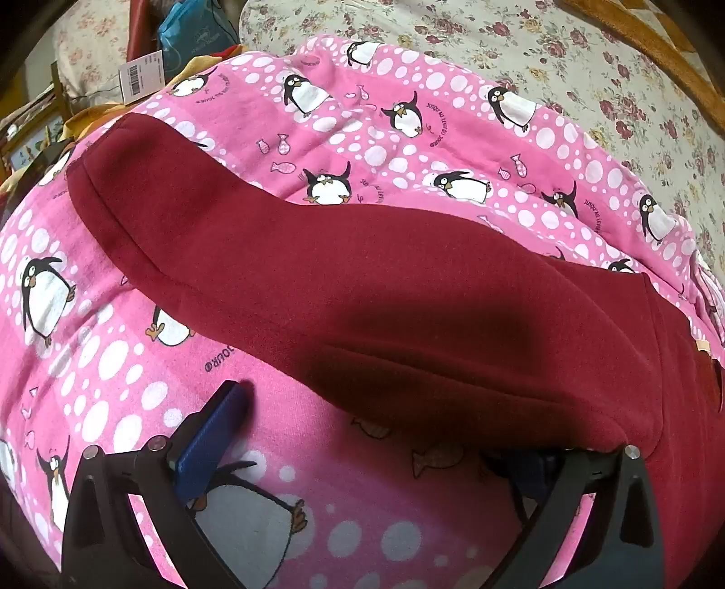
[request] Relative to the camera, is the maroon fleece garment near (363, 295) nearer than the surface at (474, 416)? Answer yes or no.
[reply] no
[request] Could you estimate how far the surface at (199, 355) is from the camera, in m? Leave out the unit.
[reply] 0.109
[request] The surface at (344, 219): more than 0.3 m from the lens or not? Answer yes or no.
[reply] no
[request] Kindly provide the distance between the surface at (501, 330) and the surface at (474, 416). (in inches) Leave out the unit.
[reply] 1.5
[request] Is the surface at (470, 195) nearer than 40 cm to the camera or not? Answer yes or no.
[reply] yes
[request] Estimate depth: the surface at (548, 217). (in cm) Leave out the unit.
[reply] 20.8
